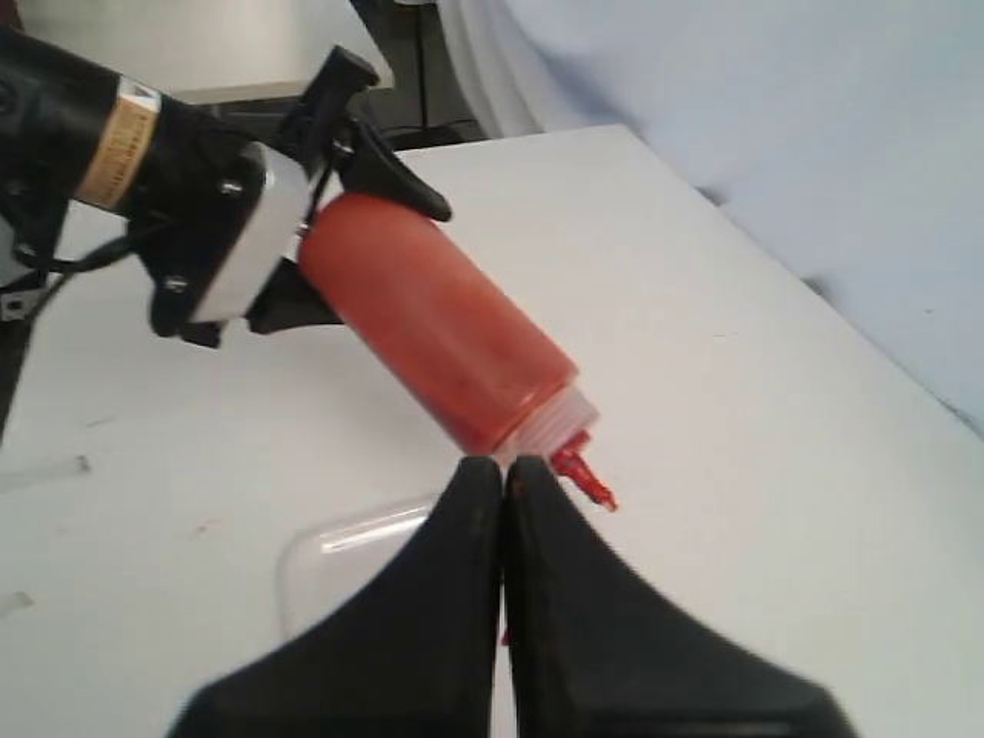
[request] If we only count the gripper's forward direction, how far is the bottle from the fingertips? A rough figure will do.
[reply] Roughly 18 centimetres.
